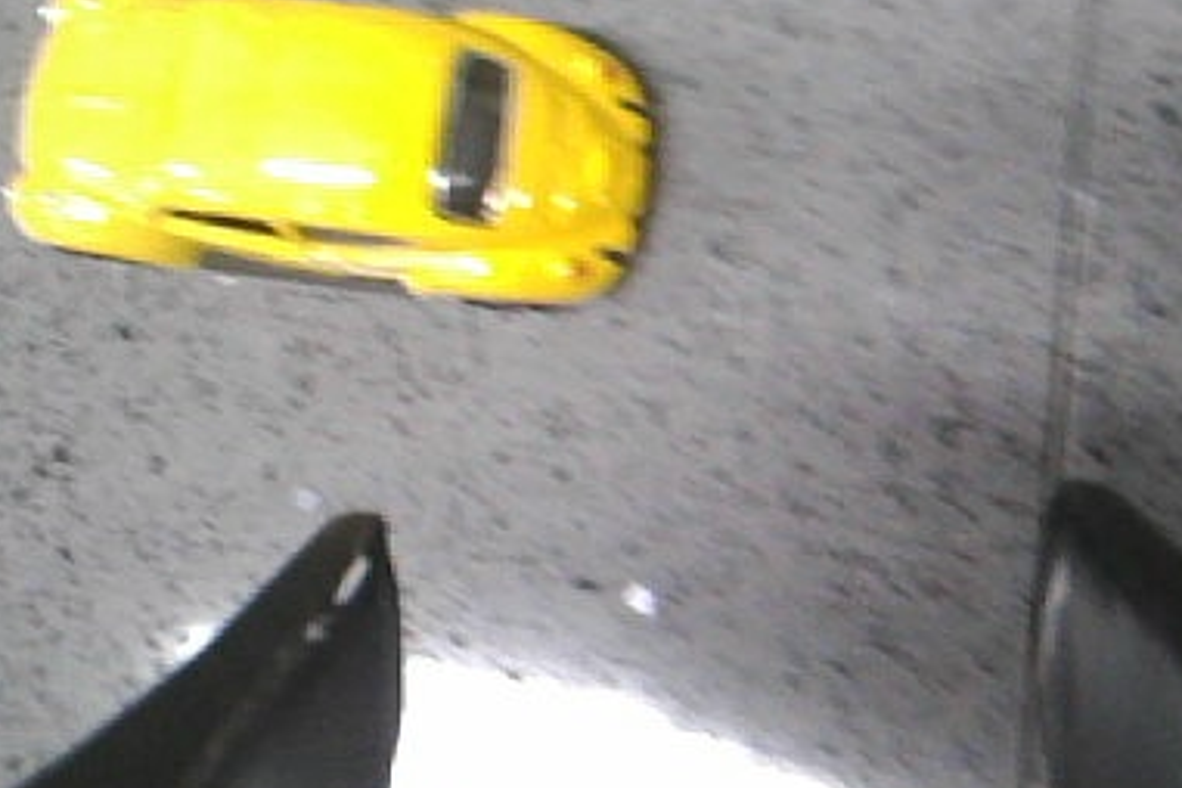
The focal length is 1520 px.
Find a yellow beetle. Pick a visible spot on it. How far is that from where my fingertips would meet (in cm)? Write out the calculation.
Where the fingertips would meet: pixel (748, 616), depth ≈ 11.7 cm
Yellow beetle: pixel (206, 125), depth ≈ 23.9 cm
Forward = object depth − fingertip depth = 23.9 − 11.7 = 12.2 cm
Right of the fingertips ≈ -8.1 cm
Down from the fingertips ≈ -4.3 cm
Distance = √(forward² + right² + down²) = √(12.2² + (-8.1)² + (-4.3)²) = 15.3 cm
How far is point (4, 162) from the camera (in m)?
0.280
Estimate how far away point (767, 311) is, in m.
0.252
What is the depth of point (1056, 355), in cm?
24.3
